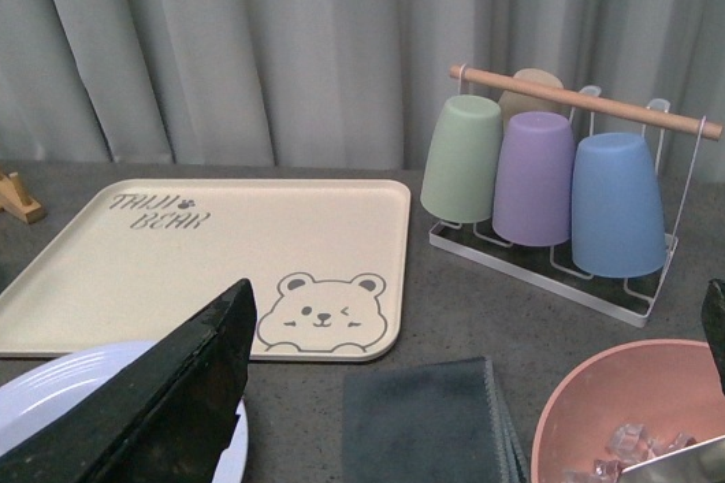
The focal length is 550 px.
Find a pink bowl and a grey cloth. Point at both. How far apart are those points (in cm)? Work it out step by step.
Pink bowl: pixel (627, 416), depth ≈ 34.6 cm
Grey cloth: pixel (423, 430), depth ≈ 38.0 cm
Gap in the image plane ≈ 13.3 cm
Depth gap = 38.0 − 34.6 = 3.4 cm
Distance = √(gap in the image plane² + depth gap²) = √(13.3² + 3.4²) = 13.7 cm
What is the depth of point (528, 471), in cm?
34.9
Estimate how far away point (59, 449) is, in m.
0.061
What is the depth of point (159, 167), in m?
0.736
